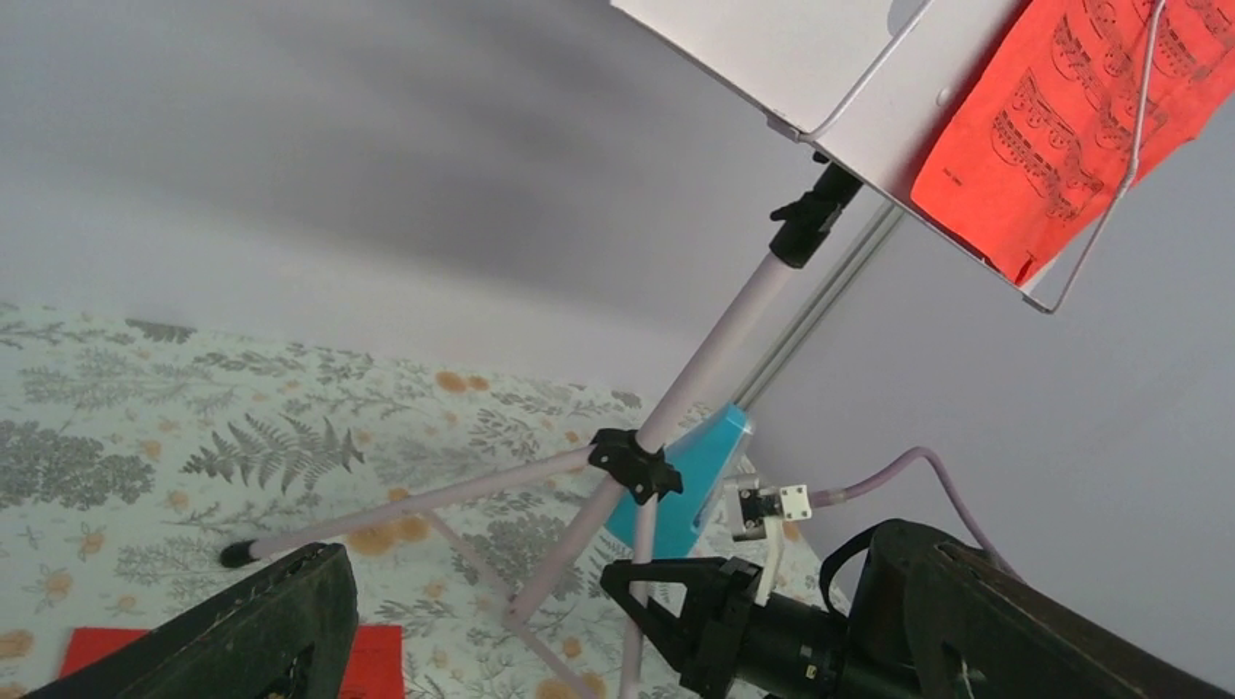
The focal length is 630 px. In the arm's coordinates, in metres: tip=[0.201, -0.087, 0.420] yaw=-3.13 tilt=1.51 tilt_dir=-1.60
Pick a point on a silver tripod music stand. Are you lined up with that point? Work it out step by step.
Silver tripod music stand: at (624, 452)
Where the gripper would land, going straight down: below the picture
Gap right in the picture ≈ 0.092 m
Gap up in the picture ≈ 0.276 m
Picture right, in the arm's axes = (cos(yaw), sin(yaw)) = (cos(-3.13), sin(-3.13)) = (-1.000, -0.012)
Picture up, in the arm's axes = (-sin(yaw), cos(yaw)) = (0.012, -1.000)
Move = gap right × picture right + gap up × picture up = 0.092 × (-1.000, -0.012) + 0.276 × (0.012, -1.000) = (-0.089, -0.277) m
Target = tip + move = (0.201, -0.087) + (-0.089, -0.277) = (0.112, -0.364) m
Distance to move = √((-0.089)² + (-0.277)²) = 0.291 m
Lined up (within 0.02 m)? 0.291 ≥ 0.02, so no
